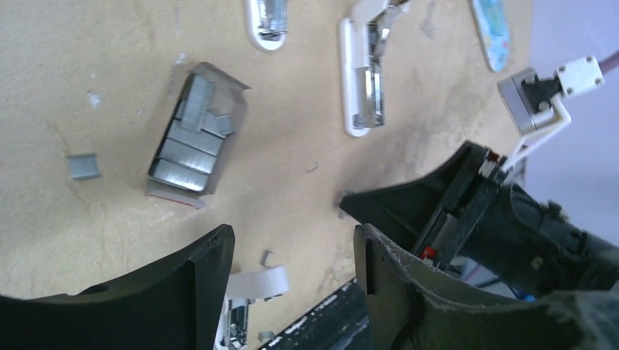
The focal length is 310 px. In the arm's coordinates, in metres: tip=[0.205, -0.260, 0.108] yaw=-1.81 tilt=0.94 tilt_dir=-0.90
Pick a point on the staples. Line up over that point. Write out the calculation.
Staples: at (191, 138)
Spot straight below the gripper: (212, 197)
Offset right in the image ≈ -0.016 m
Offset up in the image ≈ 0.043 m
Image right, in the arm's axes = (cos(yaw), sin(yaw)) = (cos(-1.81), sin(-1.81)) = (-0.237, -0.972)
Image up, in the arm's axes = (-sin(yaw), cos(yaw)) = (0.972, -0.237)
Move = offset right · image right + offset up · image up = -0.016 · (-0.237, -0.972) + 0.043 · (0.972, -0.237) = (0.046, 0.005) m
New position = tip + move = (0.205, -0.260) + (0.046, 0.005) = (0.251, -0.255) m
Length of the move = √(0.046² + 0.005²) = 0.046 m
Already lined up (within 0.02 m)? 0.046 ≥ 0.02, so no
